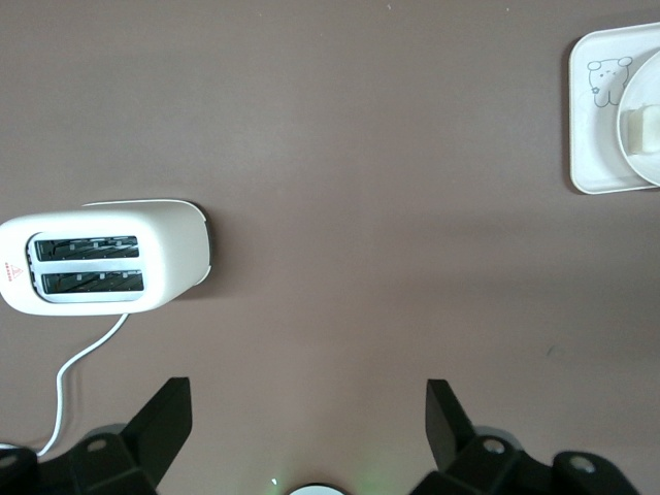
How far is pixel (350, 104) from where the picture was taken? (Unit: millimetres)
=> 584 millimetres
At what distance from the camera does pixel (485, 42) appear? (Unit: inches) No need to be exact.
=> 22 inches
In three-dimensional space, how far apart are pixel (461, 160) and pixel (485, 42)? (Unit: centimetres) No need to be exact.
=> 16 centimetres
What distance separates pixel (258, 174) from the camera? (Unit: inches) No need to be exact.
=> 24 inches
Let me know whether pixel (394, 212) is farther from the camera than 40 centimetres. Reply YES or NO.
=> YES
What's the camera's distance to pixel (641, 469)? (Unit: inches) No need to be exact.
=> 26 inches
